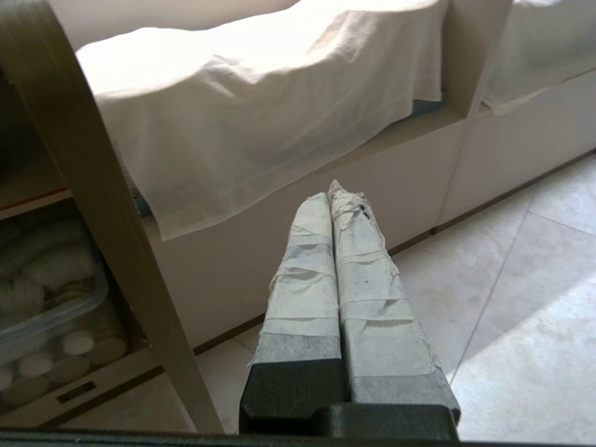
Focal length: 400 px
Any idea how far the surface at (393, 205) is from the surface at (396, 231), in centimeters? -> 10.1
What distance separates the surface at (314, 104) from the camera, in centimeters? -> 76.3
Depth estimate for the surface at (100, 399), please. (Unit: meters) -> 0.885
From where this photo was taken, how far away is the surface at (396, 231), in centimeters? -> 109.2
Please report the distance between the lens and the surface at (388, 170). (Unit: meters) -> 0.922
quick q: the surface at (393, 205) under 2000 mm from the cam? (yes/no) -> yes
